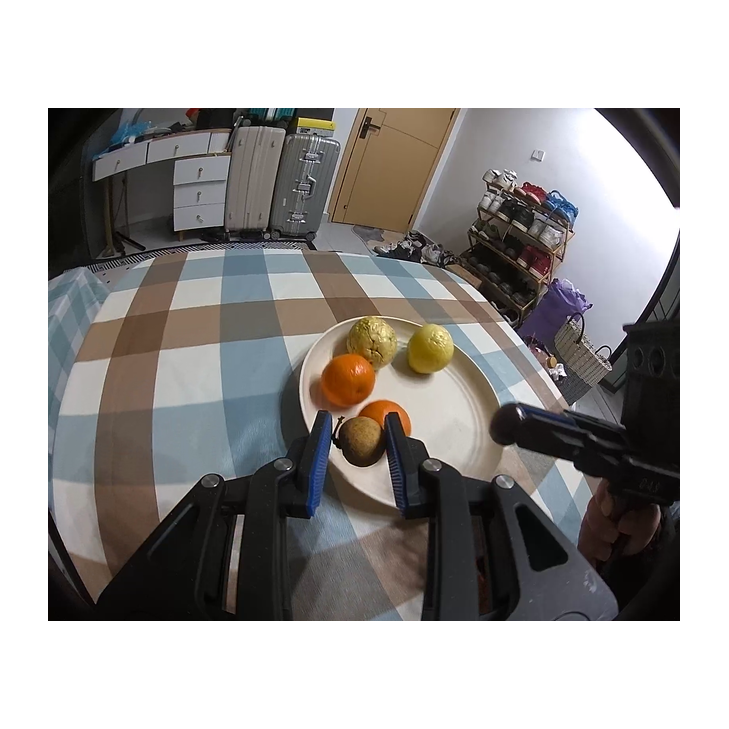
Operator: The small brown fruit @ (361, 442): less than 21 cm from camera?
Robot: Yep.
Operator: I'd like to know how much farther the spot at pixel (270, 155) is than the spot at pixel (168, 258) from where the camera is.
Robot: By about 69.8 cm.
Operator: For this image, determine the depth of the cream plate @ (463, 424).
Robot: 21.9 cm or so.
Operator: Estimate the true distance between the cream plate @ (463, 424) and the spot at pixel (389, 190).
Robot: The distance is about 236.6 cm.
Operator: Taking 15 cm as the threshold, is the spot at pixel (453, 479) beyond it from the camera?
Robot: Nope.
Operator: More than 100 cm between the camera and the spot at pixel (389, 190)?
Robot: Yep.
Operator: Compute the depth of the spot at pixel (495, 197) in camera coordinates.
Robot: Around 118.5 cm.
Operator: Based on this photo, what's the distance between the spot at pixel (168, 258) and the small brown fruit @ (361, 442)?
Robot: Approximately 40.2 cm.
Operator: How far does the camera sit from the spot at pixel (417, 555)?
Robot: Approximately 12.6 cm.
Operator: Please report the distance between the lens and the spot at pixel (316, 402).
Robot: Its depth is about 18.6 cm.
